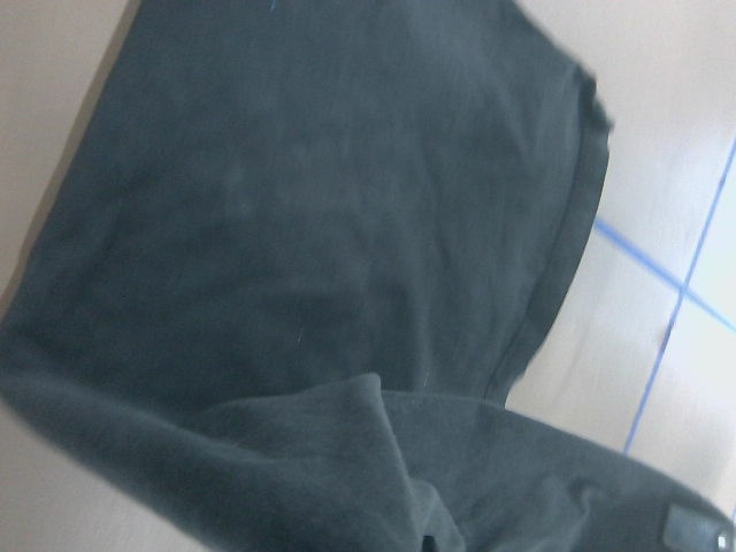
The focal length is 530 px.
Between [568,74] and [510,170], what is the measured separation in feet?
0.31

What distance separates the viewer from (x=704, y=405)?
0.64 metres

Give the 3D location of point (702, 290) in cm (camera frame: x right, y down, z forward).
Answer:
(36.7, 1.2, 58.8)

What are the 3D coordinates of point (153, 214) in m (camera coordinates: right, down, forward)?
(-0.105, -0.032, 0.261)

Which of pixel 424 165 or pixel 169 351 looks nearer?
pixel 169 351

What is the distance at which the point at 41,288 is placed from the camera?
0.794 ft

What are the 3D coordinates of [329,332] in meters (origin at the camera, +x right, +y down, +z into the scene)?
(-0.021, 0.029, 0.284)

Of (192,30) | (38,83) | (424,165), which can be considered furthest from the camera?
(424,165)

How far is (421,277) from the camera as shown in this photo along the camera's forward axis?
347mm

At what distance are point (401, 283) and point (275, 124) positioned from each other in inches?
4.70

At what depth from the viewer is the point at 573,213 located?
43.2cm

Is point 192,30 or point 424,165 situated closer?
point 192,30

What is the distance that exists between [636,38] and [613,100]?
0.06m

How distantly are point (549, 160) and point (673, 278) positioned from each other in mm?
244

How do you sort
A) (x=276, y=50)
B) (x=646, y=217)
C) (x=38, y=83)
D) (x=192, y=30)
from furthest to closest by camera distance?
(x=646, y=217)
(x=276, y=50)
(x=192, y=30)
(x=38, y=83)

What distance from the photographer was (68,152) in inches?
9.47

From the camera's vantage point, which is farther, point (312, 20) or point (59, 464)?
point (312, 20)

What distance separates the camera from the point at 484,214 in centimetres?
38.1

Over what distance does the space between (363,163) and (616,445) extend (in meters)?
0.41

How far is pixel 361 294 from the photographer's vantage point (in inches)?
11.78

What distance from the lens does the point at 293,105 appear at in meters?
0.29

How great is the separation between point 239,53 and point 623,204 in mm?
364

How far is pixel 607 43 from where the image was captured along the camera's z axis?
432 millimetres
